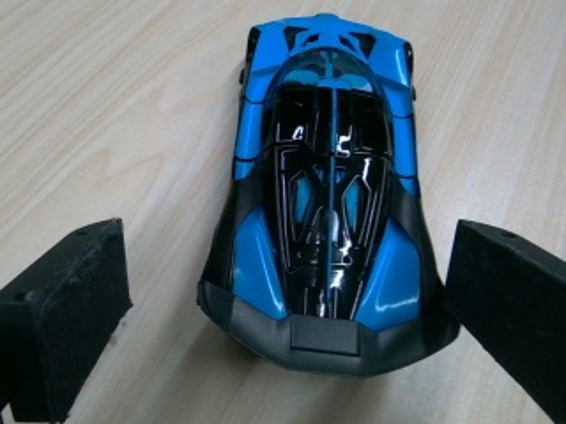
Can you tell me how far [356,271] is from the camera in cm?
10.8

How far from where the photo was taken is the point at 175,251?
0.14m

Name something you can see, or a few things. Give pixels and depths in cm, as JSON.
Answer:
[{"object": "car", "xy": [324, 186], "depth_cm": 11.7}]

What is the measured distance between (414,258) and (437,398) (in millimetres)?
50

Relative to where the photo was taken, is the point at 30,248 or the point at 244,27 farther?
the point at 244,27

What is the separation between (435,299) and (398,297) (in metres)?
0.01

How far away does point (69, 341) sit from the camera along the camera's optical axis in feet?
0.21

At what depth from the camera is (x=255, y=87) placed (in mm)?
141

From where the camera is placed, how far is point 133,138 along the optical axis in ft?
0.52

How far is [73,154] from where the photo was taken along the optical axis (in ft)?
0.50

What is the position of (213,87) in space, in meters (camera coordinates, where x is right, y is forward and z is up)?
(-0.032, 0.172, 0.057)

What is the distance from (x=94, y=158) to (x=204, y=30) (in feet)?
0.28

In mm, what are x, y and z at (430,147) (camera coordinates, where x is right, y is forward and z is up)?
(61, 165, 27)

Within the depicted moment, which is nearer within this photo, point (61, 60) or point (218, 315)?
point (218, 315)

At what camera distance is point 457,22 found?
0.20m

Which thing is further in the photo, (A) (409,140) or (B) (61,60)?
(B) (61,60)

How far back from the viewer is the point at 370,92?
132 millimetres

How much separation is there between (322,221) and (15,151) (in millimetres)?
132
